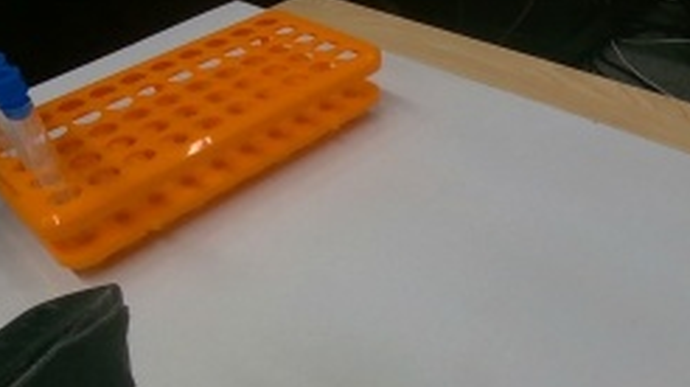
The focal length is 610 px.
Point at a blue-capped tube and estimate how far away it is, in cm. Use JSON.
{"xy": [4, 85], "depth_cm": 26.5}
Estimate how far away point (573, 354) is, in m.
0.277
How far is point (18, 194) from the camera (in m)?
0.319
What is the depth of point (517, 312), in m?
0.296
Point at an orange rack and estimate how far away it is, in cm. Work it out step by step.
Pixel: (180, 127)
Endpoints: (14, 210), (371, 45)
Size in pixels = sqrt((371 - 14)^2 + (210 - 45)^2) = 393 px
Actual size ≈ 24.0 cm
Depth = focal length * actual size / size in pixels = 610 * 24.0 / 393 = 37.3 cm
